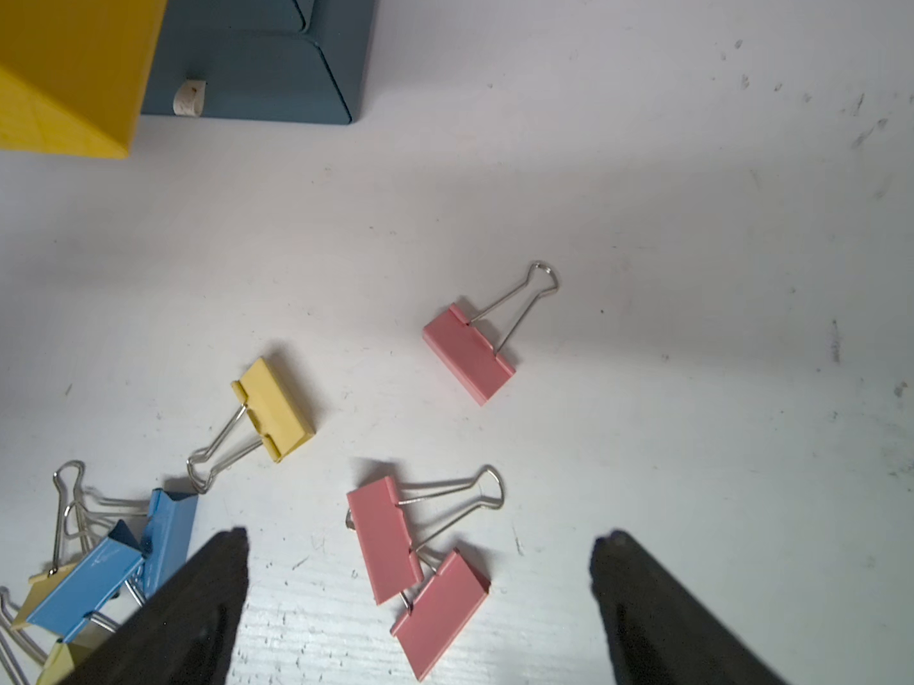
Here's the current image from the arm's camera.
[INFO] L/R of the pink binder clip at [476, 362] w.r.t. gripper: right
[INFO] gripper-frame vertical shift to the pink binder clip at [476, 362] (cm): 4.8 down
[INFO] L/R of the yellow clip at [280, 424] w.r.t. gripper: left
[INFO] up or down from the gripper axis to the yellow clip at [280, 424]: down
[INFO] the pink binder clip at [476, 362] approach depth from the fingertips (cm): 14.3
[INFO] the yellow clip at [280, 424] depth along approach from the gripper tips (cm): 12.7
